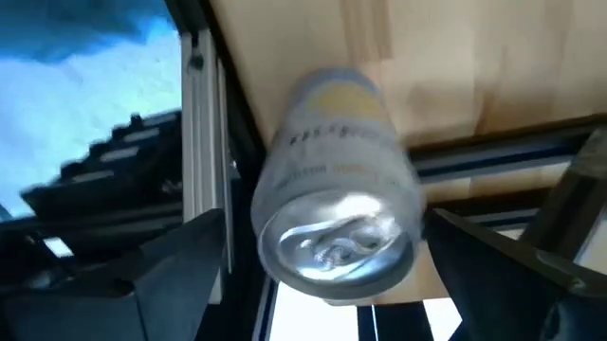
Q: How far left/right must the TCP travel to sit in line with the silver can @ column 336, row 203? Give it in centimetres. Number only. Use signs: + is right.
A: 0.1
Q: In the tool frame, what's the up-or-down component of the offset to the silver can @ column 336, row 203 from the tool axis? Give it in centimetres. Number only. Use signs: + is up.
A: 0.8
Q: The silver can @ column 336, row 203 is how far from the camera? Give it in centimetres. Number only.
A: 10.6
